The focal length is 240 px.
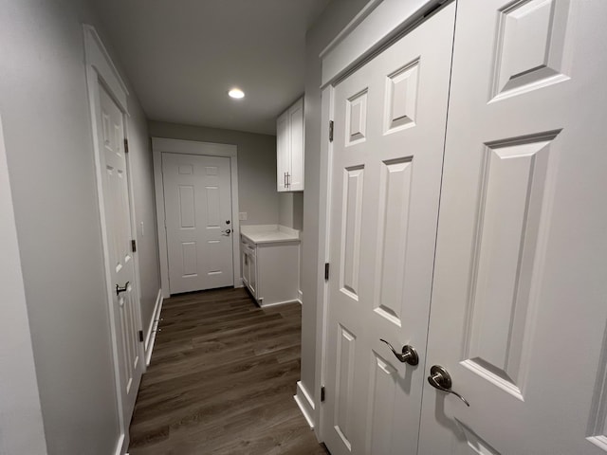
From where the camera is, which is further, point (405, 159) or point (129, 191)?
point (129, 191)

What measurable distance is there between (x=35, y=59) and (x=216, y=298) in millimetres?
3092

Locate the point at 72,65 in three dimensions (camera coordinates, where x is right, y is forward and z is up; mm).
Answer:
(-891, 917, 624)

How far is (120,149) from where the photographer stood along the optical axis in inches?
62.2

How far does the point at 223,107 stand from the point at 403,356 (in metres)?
2.78

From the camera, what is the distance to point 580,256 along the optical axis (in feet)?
1.47

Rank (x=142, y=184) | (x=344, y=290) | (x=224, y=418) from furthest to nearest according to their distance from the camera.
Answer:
(x=142, y=184), (x=224, y=418), (x=344, y=290)

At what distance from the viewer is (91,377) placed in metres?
0.94

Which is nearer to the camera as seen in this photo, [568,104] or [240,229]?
[568,104]

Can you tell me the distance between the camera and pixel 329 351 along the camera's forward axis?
4.30ft

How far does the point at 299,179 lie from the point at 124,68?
1629 millimetres

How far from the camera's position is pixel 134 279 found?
174 centimetres

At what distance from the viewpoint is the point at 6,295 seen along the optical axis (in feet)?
1.82

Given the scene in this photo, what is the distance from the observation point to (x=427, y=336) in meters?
0.76

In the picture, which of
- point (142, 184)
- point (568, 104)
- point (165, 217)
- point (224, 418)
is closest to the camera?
point (568, 104)

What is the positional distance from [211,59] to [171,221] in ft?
7.46

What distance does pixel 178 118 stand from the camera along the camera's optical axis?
3.02 metres

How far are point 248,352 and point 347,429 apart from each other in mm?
1276

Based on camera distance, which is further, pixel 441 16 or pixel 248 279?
pixel 248 279

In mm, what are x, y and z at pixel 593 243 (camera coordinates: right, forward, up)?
(528, 433, -28)

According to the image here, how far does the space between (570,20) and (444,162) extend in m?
0.33

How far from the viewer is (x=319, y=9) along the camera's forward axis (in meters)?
1.24

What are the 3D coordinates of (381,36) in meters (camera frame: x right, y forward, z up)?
(0.28, 0.84, 0.68)
